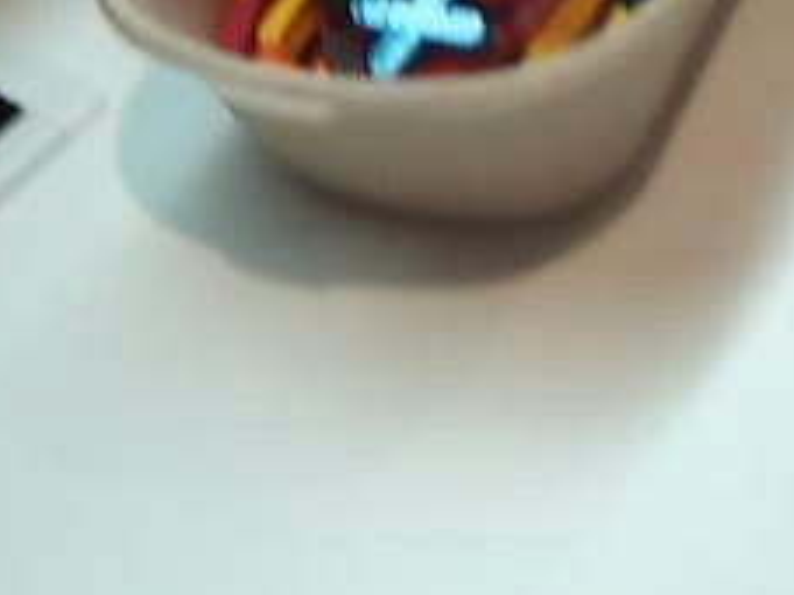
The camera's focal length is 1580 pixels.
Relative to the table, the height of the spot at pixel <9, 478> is 0.0 cm.
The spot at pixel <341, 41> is 1.9 cm above the table.
